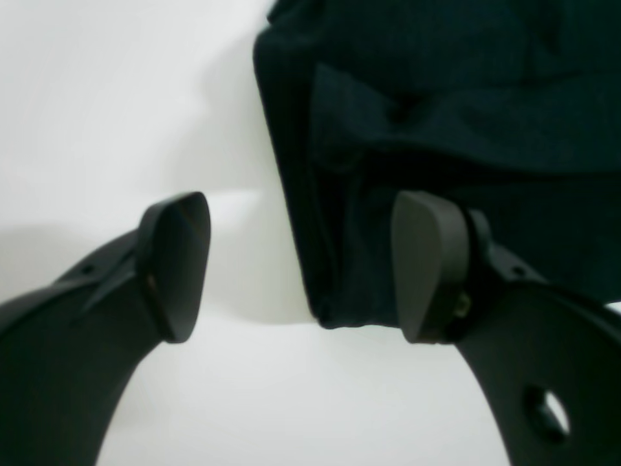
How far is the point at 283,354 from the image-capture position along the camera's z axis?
17.6 cm

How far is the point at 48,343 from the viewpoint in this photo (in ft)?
0.195

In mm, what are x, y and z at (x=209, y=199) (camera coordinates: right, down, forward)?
(-50, -17, 176)

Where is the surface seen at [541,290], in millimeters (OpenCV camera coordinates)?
(43, 11, 66)

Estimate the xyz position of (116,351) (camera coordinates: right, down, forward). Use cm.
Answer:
(-4.2, 2.5, 7.5)

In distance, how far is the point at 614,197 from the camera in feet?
0.543

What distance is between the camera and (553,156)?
14.9 centimetres

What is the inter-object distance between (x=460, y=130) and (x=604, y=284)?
0.098m

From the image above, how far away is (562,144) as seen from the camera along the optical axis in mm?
151

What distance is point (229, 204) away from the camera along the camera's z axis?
176 millimetres

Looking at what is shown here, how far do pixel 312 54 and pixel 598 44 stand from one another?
0.146 m

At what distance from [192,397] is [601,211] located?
217mm

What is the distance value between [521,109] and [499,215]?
48 mm

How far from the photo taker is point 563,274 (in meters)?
0.157

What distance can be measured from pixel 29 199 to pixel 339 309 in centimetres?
16.9

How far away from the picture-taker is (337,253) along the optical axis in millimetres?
147

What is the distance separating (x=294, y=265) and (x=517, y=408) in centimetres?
11.7

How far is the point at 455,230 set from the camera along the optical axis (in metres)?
0.079
